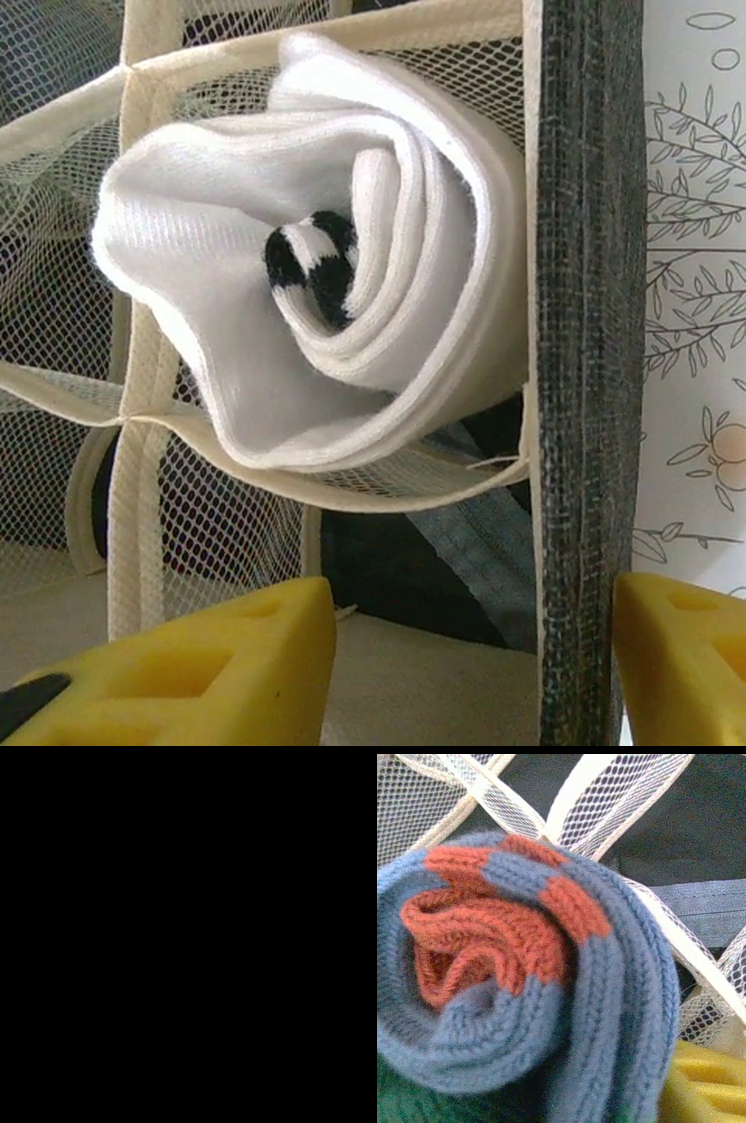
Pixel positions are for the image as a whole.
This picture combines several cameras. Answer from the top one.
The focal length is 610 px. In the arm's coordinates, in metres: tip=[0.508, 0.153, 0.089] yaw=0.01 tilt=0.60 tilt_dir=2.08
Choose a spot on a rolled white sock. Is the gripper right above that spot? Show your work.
Rolled white sock: at (323, 233)
Spot straight below the gripper: (555, 527)
Gap right in the image ≈ -0.018 m
Gap up in the image ≈ 0.056 m
Image right, in the arm's axes = (cos(yaw), sin(yaw)) = (cos(0.01), sin(0.01)) = (1.000, 0.010)
Image up, in the arm's axes = (-sin(yaw), cos(yaw)) = (-0.010, 1.000)
Move = gap right × image right + gap up × image up = -0.018 × (1.000, 0.010) + 0.056 × (-0.010, 1.000) = (-0.019, 0.056) m
New position = tip + move = (0.508, 0.153) + (-0.019, 0.056) = (0.489, 0.209) m
Length of the move = √((-0.019)² + 0.056²) = 0.059 m
Lined up (within 0.02 m)? 0.059 ≥ 0.02, so no
